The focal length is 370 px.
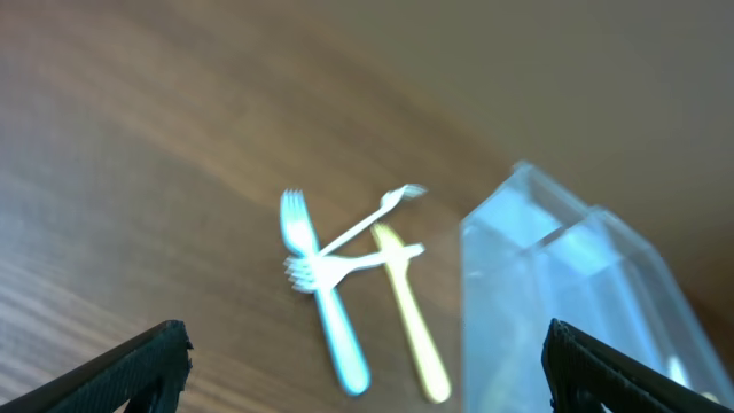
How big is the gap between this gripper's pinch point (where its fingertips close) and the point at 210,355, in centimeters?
15.8

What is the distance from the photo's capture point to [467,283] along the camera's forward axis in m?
0.388

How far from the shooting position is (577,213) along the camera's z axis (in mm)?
432

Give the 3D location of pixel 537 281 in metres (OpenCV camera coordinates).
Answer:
(0.213, 0.093, 0.465)

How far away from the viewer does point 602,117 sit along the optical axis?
1.951 ft

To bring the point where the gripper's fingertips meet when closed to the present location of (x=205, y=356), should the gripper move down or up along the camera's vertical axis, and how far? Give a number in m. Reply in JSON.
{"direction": "down", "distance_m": 0.052}

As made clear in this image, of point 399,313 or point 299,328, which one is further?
point 399,313

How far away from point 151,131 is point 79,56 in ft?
0.268

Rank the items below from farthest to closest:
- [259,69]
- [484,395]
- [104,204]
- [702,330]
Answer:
1. [702,330]
2. [259,69]
3. [484,395]
4. [104,204]

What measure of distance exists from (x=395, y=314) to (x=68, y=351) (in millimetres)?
214

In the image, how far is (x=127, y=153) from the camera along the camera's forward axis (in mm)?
259

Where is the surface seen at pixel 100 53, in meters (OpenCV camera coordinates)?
(-0.215, -0.124, 0.296)

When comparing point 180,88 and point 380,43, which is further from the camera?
point 380,43

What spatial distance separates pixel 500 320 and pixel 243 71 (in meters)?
0.370

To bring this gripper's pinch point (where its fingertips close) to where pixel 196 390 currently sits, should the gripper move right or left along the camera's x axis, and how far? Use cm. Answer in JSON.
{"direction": "left", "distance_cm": 9.2}

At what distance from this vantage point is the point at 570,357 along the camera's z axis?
82 mm

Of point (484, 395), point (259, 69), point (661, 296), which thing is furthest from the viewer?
point (661, 296)

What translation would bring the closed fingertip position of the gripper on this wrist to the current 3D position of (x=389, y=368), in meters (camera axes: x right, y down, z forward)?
(0.017, 0.086, 0.181)

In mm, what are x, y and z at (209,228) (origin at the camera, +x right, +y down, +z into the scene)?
(-111, 15, 260)

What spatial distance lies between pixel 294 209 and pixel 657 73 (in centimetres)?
57.2

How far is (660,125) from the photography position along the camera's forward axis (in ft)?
1.928

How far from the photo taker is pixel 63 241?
0.206 meters

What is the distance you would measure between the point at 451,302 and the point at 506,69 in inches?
15.54

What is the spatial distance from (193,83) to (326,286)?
220mm

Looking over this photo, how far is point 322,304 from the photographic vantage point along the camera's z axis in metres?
0.267

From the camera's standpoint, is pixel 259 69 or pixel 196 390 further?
pixel 259 69

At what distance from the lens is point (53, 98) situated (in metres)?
0.251
